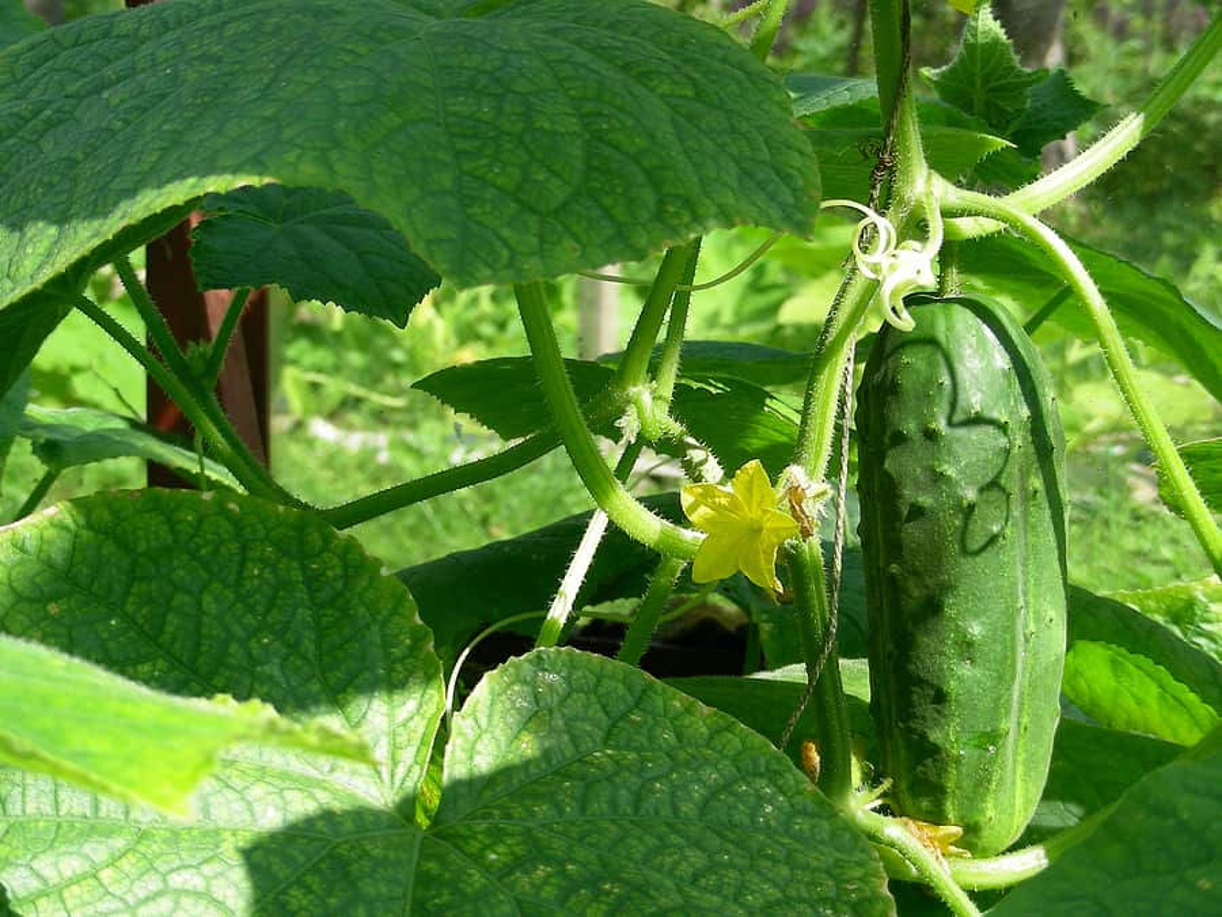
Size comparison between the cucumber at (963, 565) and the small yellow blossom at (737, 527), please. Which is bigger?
cucumber
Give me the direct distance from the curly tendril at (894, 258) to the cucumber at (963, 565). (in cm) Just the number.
8
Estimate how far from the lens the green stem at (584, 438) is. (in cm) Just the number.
60
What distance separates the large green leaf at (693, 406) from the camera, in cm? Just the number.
78
